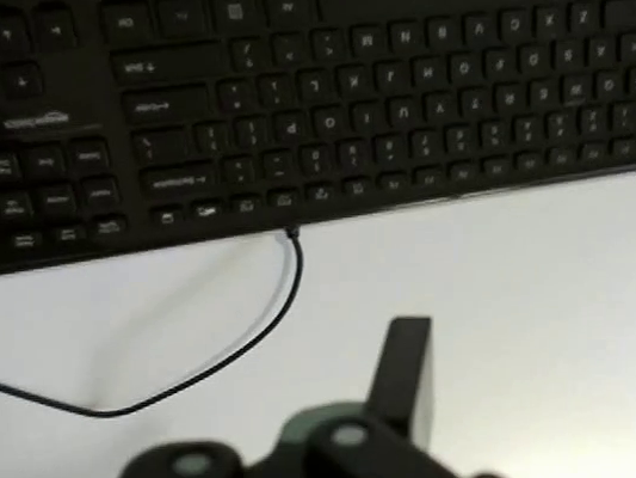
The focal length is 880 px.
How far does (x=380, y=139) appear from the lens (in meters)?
0.453

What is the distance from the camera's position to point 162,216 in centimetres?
45.6

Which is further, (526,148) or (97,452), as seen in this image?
(97,452)

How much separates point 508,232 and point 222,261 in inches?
6.42

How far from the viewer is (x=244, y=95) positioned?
43.7 centimetres

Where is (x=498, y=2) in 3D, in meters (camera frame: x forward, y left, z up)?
(0.431, -0.089, 0.118)

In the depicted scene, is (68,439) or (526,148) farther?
(68,439)

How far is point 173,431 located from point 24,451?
0.261 feet

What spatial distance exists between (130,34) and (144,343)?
17.7 cm

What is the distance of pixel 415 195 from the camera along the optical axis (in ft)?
1.540

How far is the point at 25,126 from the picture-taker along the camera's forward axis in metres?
0.436

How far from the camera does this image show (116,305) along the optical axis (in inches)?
19.76

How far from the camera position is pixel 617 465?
0.609 meters

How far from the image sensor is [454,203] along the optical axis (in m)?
0.495

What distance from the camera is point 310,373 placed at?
0.536 metres

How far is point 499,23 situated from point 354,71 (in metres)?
0.077

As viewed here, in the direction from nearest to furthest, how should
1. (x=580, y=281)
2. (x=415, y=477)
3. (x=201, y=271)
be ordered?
(x=415, y=477), (x=201, y=271), (x=580, y=281)

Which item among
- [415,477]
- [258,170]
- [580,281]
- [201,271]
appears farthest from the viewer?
[580,281]

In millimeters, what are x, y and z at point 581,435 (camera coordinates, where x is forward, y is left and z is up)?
(590, -183, -138)

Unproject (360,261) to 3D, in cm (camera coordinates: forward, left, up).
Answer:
(50.5, -2.5, -1.3)

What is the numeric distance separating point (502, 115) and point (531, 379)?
0.634 ft

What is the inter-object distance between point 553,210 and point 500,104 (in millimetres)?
88
